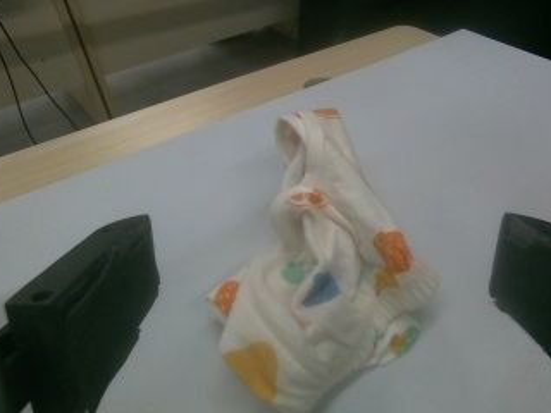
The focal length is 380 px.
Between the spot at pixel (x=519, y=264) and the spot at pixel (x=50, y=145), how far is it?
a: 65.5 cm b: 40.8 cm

b: 40.8 cm

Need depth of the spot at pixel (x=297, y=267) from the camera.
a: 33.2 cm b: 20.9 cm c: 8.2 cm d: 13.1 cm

b: 20.9 cm

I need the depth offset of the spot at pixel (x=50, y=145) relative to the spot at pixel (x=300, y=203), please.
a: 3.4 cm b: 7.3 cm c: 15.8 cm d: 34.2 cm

c: 15.8 cm

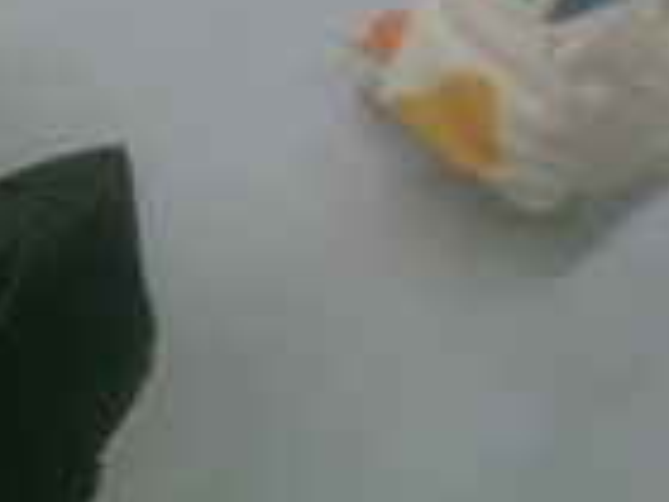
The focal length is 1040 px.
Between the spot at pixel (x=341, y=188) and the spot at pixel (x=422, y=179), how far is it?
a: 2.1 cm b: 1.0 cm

a: 2.1 cm

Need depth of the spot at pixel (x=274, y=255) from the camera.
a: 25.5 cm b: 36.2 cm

a: 25.5 cm

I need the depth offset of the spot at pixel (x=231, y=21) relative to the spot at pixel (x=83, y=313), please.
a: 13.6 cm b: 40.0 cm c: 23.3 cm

c: 23.3 cm

